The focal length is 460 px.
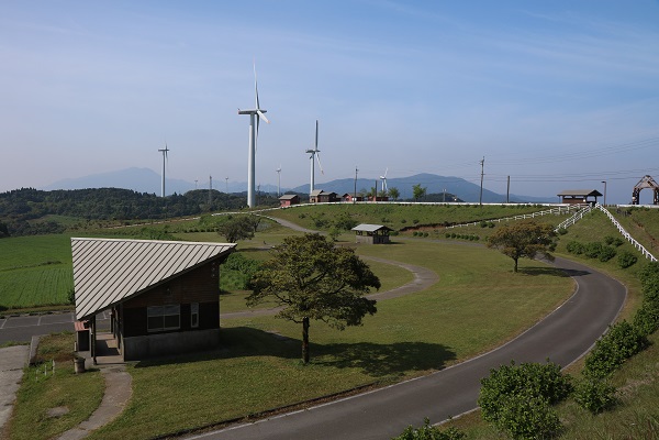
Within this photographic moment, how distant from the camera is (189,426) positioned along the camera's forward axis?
62.2ft

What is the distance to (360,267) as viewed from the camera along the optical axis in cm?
2639

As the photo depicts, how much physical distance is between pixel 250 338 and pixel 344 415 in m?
13.0

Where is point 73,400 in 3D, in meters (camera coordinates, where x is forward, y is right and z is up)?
(21.58, -11.99, -8.45)

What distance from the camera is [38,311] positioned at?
138ft

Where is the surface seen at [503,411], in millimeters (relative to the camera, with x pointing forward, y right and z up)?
(13445, 5072, -5584)

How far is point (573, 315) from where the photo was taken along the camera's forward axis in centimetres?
3709

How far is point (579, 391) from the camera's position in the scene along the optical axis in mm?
14438

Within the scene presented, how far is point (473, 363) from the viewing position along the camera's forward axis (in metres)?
26.9

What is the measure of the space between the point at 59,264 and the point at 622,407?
7613 centimetres

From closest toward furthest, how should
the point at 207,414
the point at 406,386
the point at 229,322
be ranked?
the point at 207,414 < the point at 406,386 < the point at 229,322

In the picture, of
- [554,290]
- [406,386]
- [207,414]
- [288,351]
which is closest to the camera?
[207,414]

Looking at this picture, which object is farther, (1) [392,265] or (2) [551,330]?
(1) [392,265]

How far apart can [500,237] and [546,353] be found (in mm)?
28935

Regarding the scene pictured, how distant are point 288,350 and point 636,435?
74.4ft

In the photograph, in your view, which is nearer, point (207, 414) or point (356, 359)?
point (207, 414)

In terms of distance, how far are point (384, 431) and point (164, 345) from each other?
1528 cm

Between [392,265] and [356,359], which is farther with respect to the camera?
[392,265]

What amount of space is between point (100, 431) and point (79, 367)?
8.14 m

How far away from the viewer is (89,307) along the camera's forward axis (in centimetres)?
2575

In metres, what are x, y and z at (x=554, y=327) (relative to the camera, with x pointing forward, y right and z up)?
(33.78, 16.44, -7.84)

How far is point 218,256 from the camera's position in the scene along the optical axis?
2889cm

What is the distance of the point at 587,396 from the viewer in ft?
46.4
